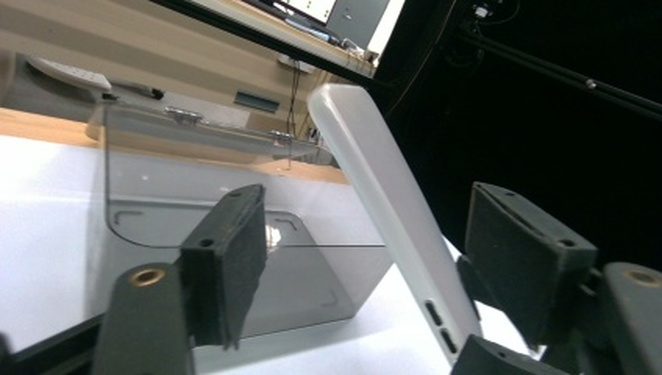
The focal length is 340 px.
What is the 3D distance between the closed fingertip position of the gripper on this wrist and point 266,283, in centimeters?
13.9

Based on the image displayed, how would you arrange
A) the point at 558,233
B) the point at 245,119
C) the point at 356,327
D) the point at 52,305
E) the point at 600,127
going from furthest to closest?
the point at 245,119 > the point at 600,127 > the point at 356,327 > the point at 52,305 > the point at 558,233

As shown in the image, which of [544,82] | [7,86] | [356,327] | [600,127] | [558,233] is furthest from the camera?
[7,86]

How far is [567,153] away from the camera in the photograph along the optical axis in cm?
103.2

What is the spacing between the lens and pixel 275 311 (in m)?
0.26

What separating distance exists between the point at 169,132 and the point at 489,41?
4.045 ft

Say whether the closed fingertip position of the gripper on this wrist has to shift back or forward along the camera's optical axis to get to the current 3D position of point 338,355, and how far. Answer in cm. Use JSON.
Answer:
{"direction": "forward", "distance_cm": 17.1}

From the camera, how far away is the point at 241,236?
78mm

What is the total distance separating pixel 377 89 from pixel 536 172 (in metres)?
0.68

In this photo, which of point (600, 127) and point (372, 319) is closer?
point (372, 319)

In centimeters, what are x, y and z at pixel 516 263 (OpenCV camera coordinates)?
(4.3, 1.8, 7.9)

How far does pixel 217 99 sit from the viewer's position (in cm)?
144.0

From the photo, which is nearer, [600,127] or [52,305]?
[52,305]

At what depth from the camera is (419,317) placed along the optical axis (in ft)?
1.24

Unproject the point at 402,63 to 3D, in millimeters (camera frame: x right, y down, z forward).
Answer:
(294, -519, 1410)

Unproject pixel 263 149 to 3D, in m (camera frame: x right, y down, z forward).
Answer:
(-0.074, -0.042, 0.366)

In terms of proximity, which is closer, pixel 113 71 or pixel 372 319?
pixel 372 319

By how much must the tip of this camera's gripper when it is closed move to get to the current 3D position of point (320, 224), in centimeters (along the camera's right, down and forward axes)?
(-2.3, 3.8, 31.3)

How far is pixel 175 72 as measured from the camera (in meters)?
1.30

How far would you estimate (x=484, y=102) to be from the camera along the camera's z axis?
1.30 metres

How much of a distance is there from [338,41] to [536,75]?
86.5 centimetres

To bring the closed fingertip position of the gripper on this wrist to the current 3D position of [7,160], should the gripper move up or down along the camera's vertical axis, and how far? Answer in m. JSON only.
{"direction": "up", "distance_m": 0.032}

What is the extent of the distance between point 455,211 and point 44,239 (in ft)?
4.39

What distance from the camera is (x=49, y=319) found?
209 millimetres

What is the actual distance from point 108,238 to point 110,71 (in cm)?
132.8

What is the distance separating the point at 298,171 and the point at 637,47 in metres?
0.99

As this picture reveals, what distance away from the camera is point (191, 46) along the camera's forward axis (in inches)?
49.53
